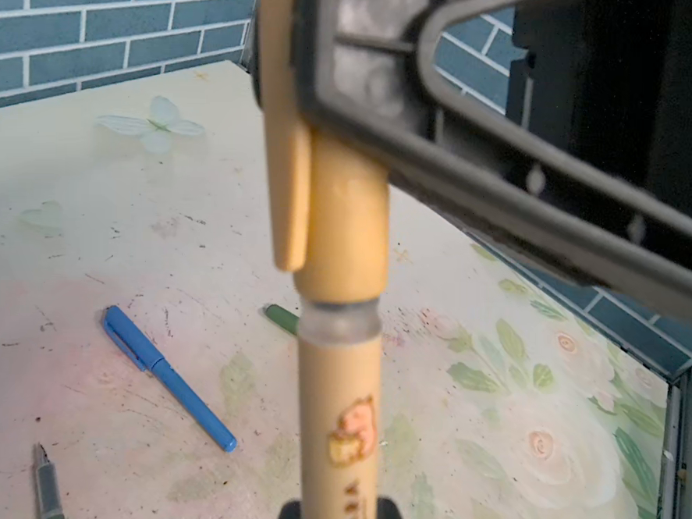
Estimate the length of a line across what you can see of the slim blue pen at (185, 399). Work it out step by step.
True span: about 13.4 cm
Edge pixels: (105, 312), (232, 449)
Span in the image = sqrt((232 - 105)^2 + (449 - 312)^2) = 187 px
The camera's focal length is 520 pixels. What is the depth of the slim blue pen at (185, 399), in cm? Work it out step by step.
Depth = focal length * true span / span in the image = 520 * 13.4 / 187 = 37.3 cm
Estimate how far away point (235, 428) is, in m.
0.372
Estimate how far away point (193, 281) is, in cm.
45.2
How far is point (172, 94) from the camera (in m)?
0.643
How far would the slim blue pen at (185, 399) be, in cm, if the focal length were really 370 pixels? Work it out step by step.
Depth = focal length * true span / span in the image = 370 * 13.4 / 187 = 26.5 cm
